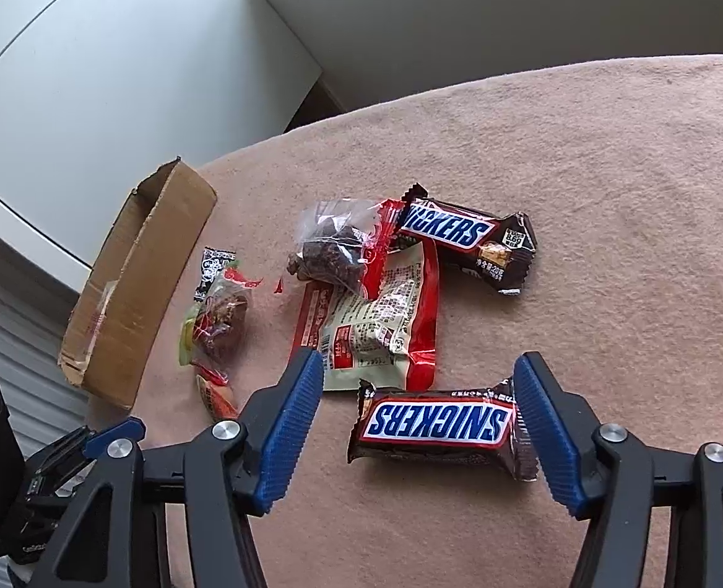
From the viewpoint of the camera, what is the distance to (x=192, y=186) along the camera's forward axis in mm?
367

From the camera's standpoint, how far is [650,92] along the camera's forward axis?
0.494 feet

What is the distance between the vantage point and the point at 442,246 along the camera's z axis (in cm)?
17.2

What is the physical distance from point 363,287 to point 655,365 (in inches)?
5.44

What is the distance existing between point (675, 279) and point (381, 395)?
0.133 m

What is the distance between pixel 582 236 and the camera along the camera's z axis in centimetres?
14.9

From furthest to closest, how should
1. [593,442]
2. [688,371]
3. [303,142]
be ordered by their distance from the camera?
[303,142] → [688,371] → [593,442]

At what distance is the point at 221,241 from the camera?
1.110ft

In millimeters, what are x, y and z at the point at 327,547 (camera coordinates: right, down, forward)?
(-20, 121, 153)

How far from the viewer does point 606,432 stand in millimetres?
69

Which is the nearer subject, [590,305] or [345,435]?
[590,305]

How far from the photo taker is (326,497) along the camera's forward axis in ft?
0.544

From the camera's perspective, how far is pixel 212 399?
21.3 cm

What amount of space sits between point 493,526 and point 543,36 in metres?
0.722

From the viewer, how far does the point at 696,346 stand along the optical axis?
101 millimetres

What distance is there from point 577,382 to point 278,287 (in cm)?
17.9

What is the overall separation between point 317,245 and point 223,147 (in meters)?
0.520

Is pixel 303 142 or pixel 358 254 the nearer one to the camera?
pixel 358 254

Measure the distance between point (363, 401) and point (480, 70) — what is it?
714mm

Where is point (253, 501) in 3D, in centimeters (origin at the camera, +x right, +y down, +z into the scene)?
(-2.3, 4.3, 6.8)

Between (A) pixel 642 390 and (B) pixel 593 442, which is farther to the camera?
(A) pixel 642 390

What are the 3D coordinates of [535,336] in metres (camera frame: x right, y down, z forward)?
(0.071, 0.019, 0.146)

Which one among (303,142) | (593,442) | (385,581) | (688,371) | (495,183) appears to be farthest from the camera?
(303,142)
